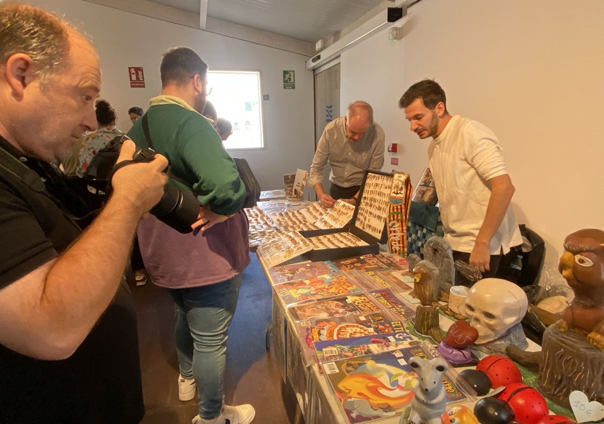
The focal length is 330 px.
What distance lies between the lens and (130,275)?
316 cm

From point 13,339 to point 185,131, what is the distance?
69 cm

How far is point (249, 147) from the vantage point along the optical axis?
5258 mm

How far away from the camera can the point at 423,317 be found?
2.89 ft

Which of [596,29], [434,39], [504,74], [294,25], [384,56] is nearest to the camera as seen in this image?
[596,29]

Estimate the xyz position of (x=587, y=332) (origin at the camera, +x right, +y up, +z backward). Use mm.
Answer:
(585, -247, -678)

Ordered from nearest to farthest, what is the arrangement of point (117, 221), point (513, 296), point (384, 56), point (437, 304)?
1. point (117, 221)
2. point (513, 296)
3. point (437, 304)
4. point (384, 56)

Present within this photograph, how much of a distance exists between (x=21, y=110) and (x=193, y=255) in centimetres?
69

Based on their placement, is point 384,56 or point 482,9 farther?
point 384,56

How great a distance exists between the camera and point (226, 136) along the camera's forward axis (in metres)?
2.29

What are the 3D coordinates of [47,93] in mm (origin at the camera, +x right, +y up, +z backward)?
(-405, 189, -526)

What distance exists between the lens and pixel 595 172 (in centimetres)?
150

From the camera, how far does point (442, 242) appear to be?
1.08 meters

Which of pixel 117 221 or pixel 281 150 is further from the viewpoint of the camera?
pixel 281 150

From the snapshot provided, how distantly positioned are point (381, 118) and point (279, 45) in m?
2.59

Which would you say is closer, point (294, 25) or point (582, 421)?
point (582, 421)

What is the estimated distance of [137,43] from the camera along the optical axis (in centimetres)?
449

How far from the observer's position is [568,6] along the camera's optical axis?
60.9 inches

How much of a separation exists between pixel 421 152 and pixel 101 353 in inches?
103

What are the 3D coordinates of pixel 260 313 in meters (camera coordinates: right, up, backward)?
(-0.31, -0.77, -2.52)

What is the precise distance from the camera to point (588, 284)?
0.66 metres

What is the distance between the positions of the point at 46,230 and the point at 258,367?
1652 mm

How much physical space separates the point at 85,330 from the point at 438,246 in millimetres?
976
